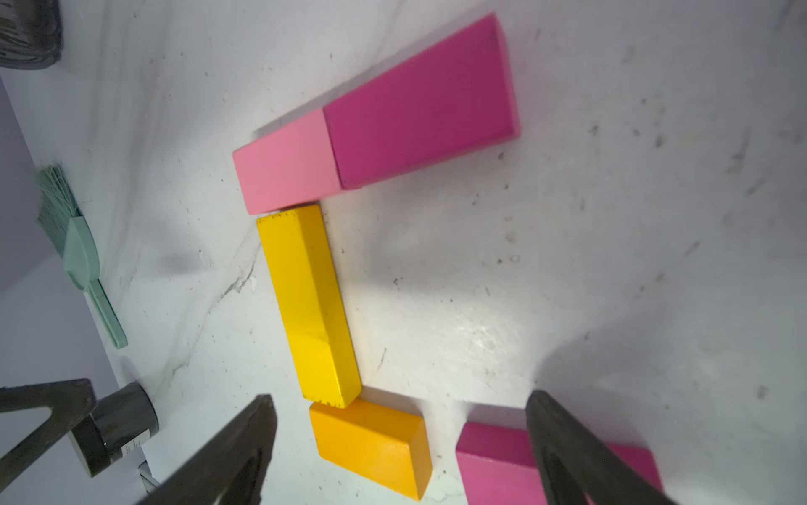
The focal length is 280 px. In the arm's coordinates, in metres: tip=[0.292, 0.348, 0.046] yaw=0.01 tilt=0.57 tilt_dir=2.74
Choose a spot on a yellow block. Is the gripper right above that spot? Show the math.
Yellow block: pixel (292, 230)
Where the gripper would land: (435, 360)
Offset right in the image ≈ -0.062 m
Offset up in the image ≈ 0.049 m
Image right, in the arm's axes = (cos(yaw), sin(yaw)) = (cos(0.01), sin(0.01)) = (1.000, 0.010)
Image up, in the arm's axes = (-sin(yaw), cos(yaw)) = (-0.010, 1.000)
Move = offset right × image right + offset up × image up = -0.062 × (1.000, 0.010) + 0.049 × (-0.010, 1.000) = (-0.062, 0.048) m
Target = tip + move = (0.292, 0.348) + (-0.062, 0.048) = (0.230, 0.396) m
Distance to move = √((-0.062)² + 0.048²) = 0.078 m
Lined up (within 0.02 m)? 0.078 ≥ 0.02, so no
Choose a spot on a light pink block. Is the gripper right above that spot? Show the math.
Light pink block: pixel (287, 163)
Where the gripper would land: (435, 360)
Offset right in the image ≈ -0.060 m
Offset up in the image ≈ 0.075 m
Image right, in the arm's axes = (cos(yaw), sin(yaw)) = (cos(0.01), sin(0.01)) = (1.000, 0.010)
Image up, in the arm's axes = (-sin(yaw), cos(yaw)) = (-0.010, 1.000)
Move = offset right × image right + offset up × image up = -0.060 × (1.000, 0.010) + 0.075 × (-0.010, 1.000) = (-0.061, 0.074) m
Target = tip + move = (0.292, 0.348) + (-0.061, 0.074) = (0.231, 0.422) m
Distance to move = √((-0.061)² + 0.074²) = 0.096 m
Lined up (within 0.02 m)? 0.096 ≥ 0.02, so no
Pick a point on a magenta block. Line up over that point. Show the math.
Magenta block: pixel (435, 109)
Where the gripper would land: (435, 360)
Offset right in the image ≈ 0.004 m
Offset up in the image ≈ 0.089 m
Image right, in the arm's axes = (cos(yaw), sin(yaw)) = (cos(0.01), sin(0.01)) = (1.000, 0.010)
Image up, in the arm's axes = (-sin(yaw), cos(yaw)) = (-0.010, 1.000)
Move = offset right × image right + offset up × image up = 0.004 × (1.000, 0.010) + 0.089 × (-0.010, 1.000) = (0.003, 0.089) m
Target = tip + move = (0.292, 0.348) + (0.003, 0.089) = (0.295, 0.437) m
Distance to move = √(0.003² + 0.089²) = 0.089 m
Lined up to begin with (within 0.02 m)? 0.089 ≥ 0.02, so no
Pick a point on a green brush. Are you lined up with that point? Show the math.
Green brush: pixel (68, 234)
Where the gripper would land: (435, 360)
Offset right in the image ≈ -0.439 m
Offset up in the image ≈ 0.006 m
Image right, in the arm's axes = (cos(yaw), sin(yaw)) = (cos(0.01), sin(0.01)) = (1.000, 0.010)
Image up, in the arm's axes = (-sin(yaw), cos(yaw)) = (-0.010, 1.000)
Move = offset right × image right + offset up × image up = -0.439 × (1.000, 0.010) + 0.006 × (-0.010, 1.000) = (-0.439, 0.002) m
Target = tip + move = (0.292, 0.348) + (-0.439, 0.002) = (-0.147, 0.350) m
Distance to move = √((-0.439)² + 0.002²) = 0.439 m
Lined up (within 0.02 m)? 0.439 ≥ 0.02, so no
